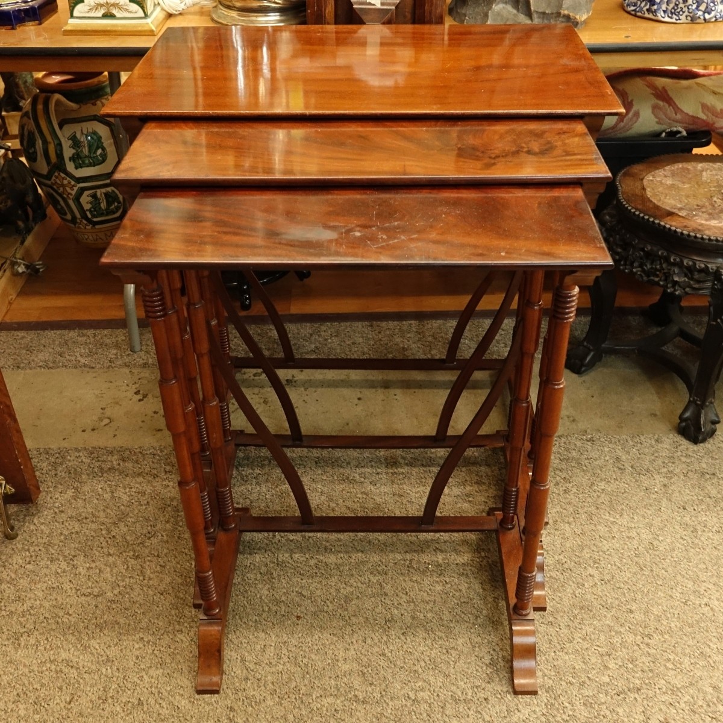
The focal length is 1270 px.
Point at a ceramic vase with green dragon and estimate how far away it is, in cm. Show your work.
Pixel: (75, 152)
Opposite edges: (56, 73), (97, 245)
Size in pixels = √((97 - 56)² + (245 - 73)²) = 177 px
True size ≈ 31.8 cm
Depth = focal length × true size / size in pixels = 1270 × 31.8 / 177 = 228.2 cm
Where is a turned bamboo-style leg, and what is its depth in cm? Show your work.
Pixel: (180, 444)
Opposite edges: (151, 285), (212, 614)
Size in pixels = √((212 - 151)² + (614 - 285)²) = 335 px
True size ≈ 38.2 cm
Depth = focal length × true size / size in pixels = 1270 × 38.2 / 335 = 144.8 cm
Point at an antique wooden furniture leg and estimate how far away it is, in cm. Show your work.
Pixel: (191, 484)
Opposite edges: (159, 275), (217, 689)
Size in pixels = √((217 - 159)² + (689 - 275)²) = 418 px
True size ≈ 49.7 cm
Depth = focal length × true size / size in pixels = 1270 × 49.7 / 418 = 151.0 cm
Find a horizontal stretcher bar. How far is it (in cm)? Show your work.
Pixel: (370, 441)
Opposite edges: (234, 438), (502, 441)
Size in pixels = √((502 - 234)² + (441 - 438)²) = 268 px
True size ≈ 39.1 cm
Depth = focal length × true size / size in pixels = 1270 × 39.1 / 268 = 185.3 cm
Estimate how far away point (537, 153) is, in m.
1.39
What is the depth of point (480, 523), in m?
1.71
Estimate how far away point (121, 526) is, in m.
1.81
